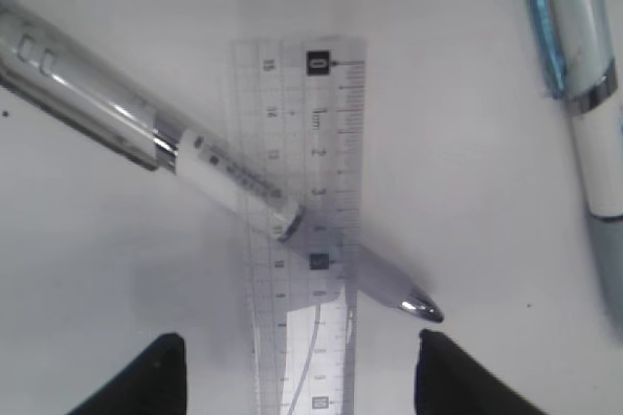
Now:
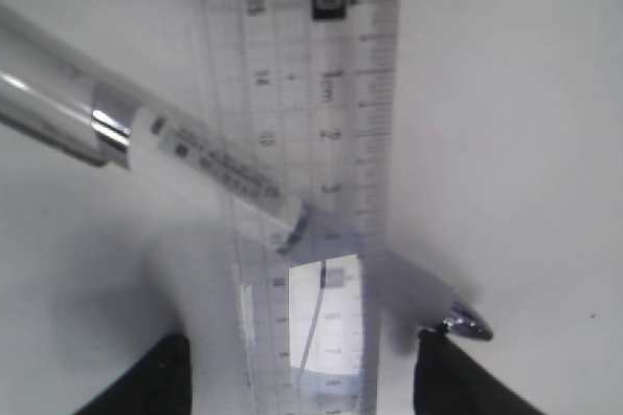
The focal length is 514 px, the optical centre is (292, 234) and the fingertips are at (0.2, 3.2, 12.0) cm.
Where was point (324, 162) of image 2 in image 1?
[314, 172]
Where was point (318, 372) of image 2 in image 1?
[308, 340]
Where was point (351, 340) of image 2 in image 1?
[334, 313]
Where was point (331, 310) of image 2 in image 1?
[318, 288]
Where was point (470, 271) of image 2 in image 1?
[425, 265]
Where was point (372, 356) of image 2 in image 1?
[350, 328]
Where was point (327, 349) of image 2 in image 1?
[315, 320]
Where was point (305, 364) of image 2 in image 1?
[298, 335]
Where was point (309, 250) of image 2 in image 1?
[302, 240]
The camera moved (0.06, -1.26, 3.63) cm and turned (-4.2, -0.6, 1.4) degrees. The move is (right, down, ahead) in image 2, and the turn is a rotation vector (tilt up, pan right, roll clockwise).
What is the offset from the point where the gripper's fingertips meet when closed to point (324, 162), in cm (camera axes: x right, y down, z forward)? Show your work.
Match in image 1: (314, 172)
Lens distortion: small
Corrected for the turn = (314, 172) rotated by (4.2, 0.6, -1.4) degrees = (318, 133)
Disparity in y = 133 - 162 = -29 px
Pixels from centre = 133 - 234 = -101 px
Depth = (focal length * move down - pixels from centre * move ahead) / disparity = (514 * (-1.26) - (-101) * 3.63) / (-29) = (-647.64 - (-366.63)) / (-29) = -281.01 / (-29) = 9.7 cm
Right of the camera = (x - centre x) * depth / focal length = (324 - 292) * 9.7 / 514 = 0.6 cm
Down from the camera = (y - centre y) * depth / focal length = (162 - 234) * 9.7 / 514 = -1.4 cm
From the fingertips = (right, down, depth) - fingertips = (0.6, -1.4, 9.7) - (0.2, 3.2, 12.0) = (0.4, -4.6, -2.3) cm
Is that point where the fingertips would close? no
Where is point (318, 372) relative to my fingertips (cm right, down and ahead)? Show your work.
Match in image 1: (308, 340)
Lens distortion: small
Corrected for the turn = (308, 340) rotated by (4.2, 0.6, -1.4) degrees = (315, 301)
Disparity in y = 301 - 372 = -71 px
Pixels from centre = 301 - 234 = 67 px
Depth = (focal length * move down - pixels from centre * move ahead) / disparity = (514 * (-1.26) - 67 * 3.63) / (-71) = (-647.64 - 243.21) / (-71) = -890.85 / (-71) = 12.5 cm
Right of the camera = (x - centre x) * depth / focal length = (318 - 292) * 12.5 / 514 = 0.6 cm
Down from the camera = (y - centre y) * depth / focal length = (372 - 234) * 12.5 / 514 = 3.4 cm
From the fingertips = (right, down, depth) - fingertips = (0.6, 3.4, 12.5) - (0.2, 3.2, 12.0) = (0.4, 0.2, 0.5) cm
Is that point where the fingertips would close? yes
